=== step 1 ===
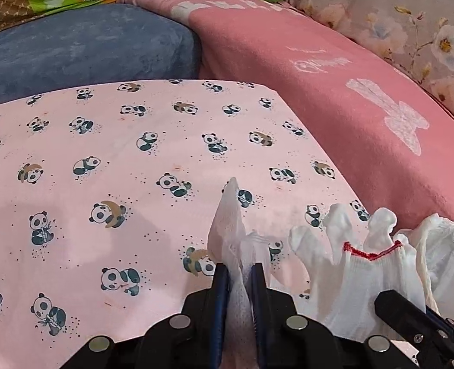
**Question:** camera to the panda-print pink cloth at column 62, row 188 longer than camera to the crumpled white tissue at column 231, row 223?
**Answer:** yes

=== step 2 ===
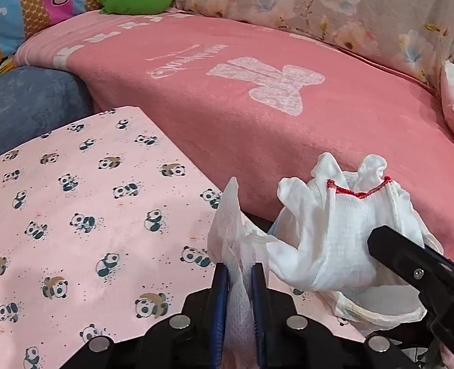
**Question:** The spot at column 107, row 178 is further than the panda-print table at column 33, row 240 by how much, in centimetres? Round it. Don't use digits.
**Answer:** nine centimetres

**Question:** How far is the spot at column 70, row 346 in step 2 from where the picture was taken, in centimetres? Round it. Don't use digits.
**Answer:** nineteen centimetres

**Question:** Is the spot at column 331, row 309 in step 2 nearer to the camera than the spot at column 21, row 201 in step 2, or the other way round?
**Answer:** the spot at column 331, row 309 in step 2

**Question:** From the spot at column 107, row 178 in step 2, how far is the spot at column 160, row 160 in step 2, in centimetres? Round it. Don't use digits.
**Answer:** eight centimetres

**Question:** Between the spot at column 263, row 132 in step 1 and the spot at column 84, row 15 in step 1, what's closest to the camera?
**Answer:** the spot at column 263, row 132 in step 1

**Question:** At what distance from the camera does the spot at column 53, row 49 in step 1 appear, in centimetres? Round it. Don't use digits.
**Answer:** forty-three centimetres

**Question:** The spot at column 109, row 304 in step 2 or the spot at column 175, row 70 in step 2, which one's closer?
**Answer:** the spot at column 109, row 304 in step 2

